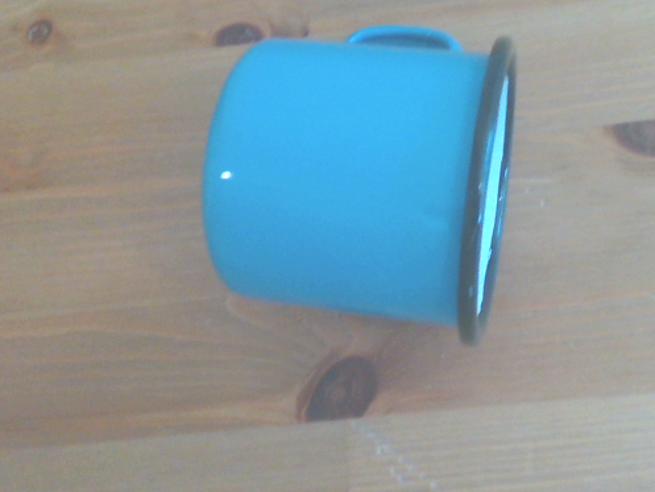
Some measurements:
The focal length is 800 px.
Which has less clearance from the photo's bottom edge, the mug at (357, 154) or the dark wood knot at (347, 389)?
Answer:
the dark wood knot
If a slot were cut just big enough for the mug at (357, 154) to pass through lying flat, could the dark wood knot at (347, 389) also pass through it?
Answer:
yes
